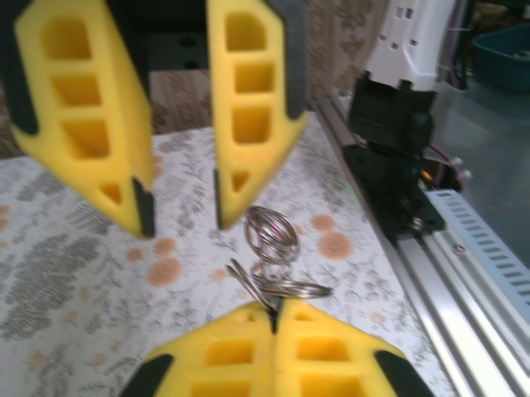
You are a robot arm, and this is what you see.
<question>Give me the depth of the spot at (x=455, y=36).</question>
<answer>around 61.0 centimetres</answer>
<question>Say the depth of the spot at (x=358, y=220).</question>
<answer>around 40.6 centimetres</answer>
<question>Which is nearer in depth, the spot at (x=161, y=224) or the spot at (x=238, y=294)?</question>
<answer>the spot at (x=238, y=294)</answer>
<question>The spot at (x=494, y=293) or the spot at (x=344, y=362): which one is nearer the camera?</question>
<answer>the spot at (x=344, y=362)</answer>
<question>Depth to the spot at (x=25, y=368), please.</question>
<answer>around 30.7 centimetres</answer>
